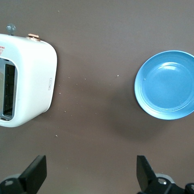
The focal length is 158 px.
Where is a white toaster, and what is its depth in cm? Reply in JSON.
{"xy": [27, 77], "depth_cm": 36.2}
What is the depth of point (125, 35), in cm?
45.1
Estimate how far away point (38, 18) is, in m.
0.475
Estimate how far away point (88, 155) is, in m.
0.567
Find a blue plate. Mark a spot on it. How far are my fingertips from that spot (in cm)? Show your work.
Where the fingertips would meet: pixel (92, 158), depth ≈ 16.4 cm
Blue plate: pixel (171, 85), depth ≈ 46.0 cm
Ahead = object depth - fingertip depth = 46.0 - 16.4 = 29.6 cm
Right of the fingertips ≈ 21.5 cm
Down from the fingertips ≈ -10.4 cm
Straight-line distance = √(ahead² + right² + down²) = √(29.6² + 21.5² + (-10.4)²) = 38.0 cm
